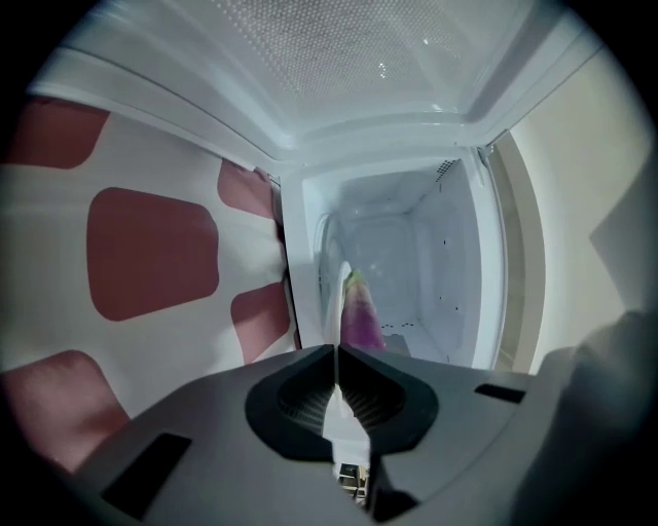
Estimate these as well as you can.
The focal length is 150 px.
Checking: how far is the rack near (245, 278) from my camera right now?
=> The camera can't see the rack from here.
Find the eggplant and give the pixel.
=> (360, 316)
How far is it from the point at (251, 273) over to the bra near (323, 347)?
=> This photo doesn't show any bra.
From the camera, how far is the point at (378, 203)?
=> 332 millimeters
